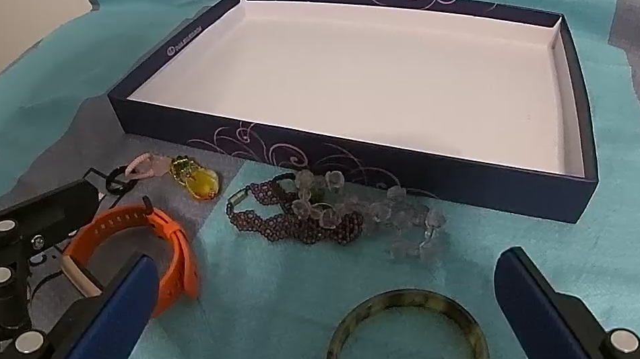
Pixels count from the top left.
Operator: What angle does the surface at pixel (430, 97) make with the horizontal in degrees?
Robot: 1°
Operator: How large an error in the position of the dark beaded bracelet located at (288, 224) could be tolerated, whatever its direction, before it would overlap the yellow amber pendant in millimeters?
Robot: 9 millimetres
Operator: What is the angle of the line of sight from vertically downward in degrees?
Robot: 43°
